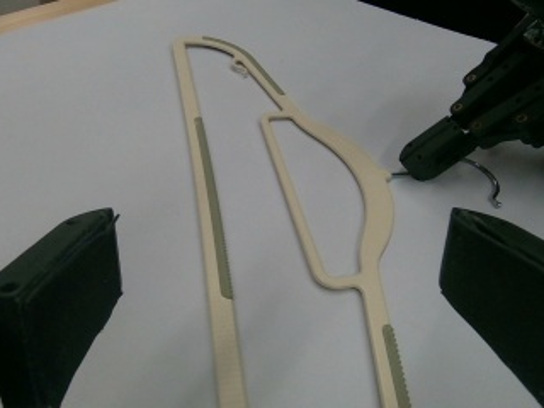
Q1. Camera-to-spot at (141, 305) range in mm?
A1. 173 mm

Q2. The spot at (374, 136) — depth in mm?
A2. 287 mm

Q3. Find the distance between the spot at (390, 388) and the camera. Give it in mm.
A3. 161 mm

